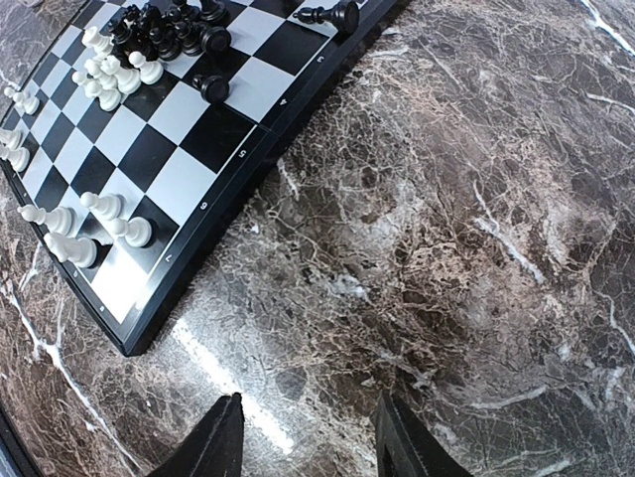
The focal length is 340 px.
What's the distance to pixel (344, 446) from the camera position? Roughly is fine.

About 15 cm.

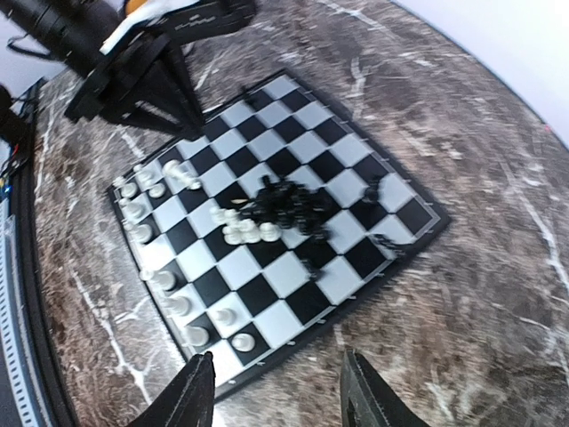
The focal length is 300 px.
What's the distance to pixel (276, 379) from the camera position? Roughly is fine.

About 25 cm.

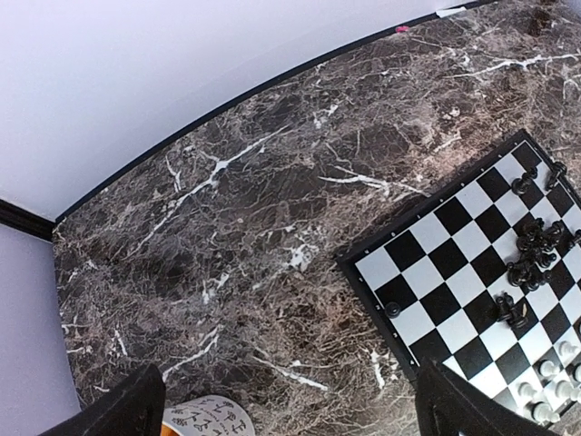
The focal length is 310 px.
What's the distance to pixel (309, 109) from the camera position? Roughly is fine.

About 39 cm.

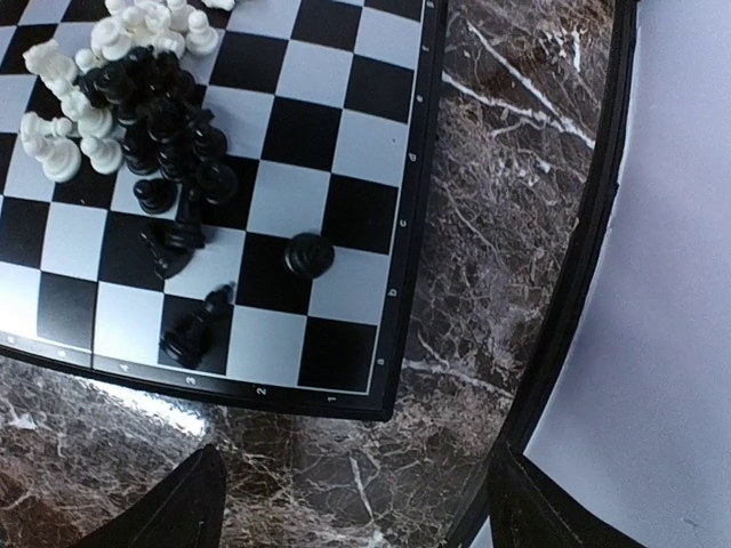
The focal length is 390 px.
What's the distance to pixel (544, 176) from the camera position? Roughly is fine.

About 21 cm.

